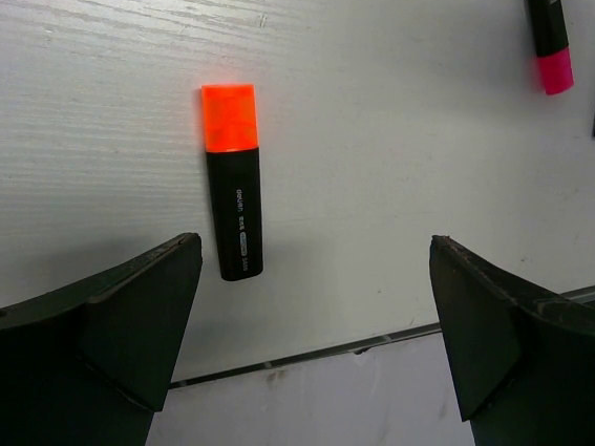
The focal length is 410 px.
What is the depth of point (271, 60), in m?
0.220
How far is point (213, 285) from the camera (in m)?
0.232
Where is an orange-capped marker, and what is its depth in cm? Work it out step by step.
Location: (229, 114)
Edge pixels: (226, 87), (243, 278)
Size in the image = √((243 − 226)² + (278 − 87)²) = 192 px
True size ≈ 10.2 cm
Depth = focal length × true size ÷ size in the image = 410 × 10.2 ÷ 192 = 21.8 cm
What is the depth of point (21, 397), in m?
0.065
